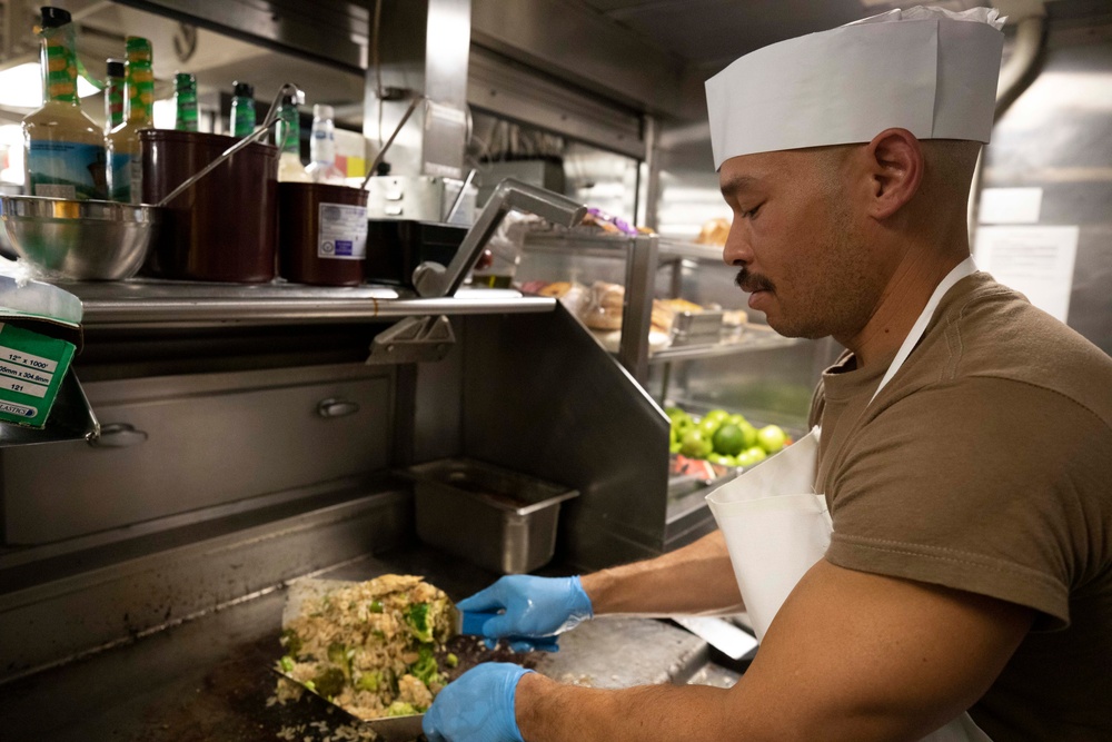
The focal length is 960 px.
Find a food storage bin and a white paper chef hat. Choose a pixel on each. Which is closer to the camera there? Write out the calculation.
Food storage bin: at (487, 514), depth ≈ 141.8 cm
White paper chef hat: at (862, 83), depth ≈ 84.2 cm
Compare the depths: 84.2 < 141.8
Closer: white paper chef hat
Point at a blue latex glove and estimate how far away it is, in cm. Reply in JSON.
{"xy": [530, 610], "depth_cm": 111.5}
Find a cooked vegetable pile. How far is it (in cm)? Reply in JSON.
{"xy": [371, 646], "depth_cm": 112.3}
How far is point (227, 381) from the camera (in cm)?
130.4
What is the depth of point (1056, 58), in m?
2.05
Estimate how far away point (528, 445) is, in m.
1.61
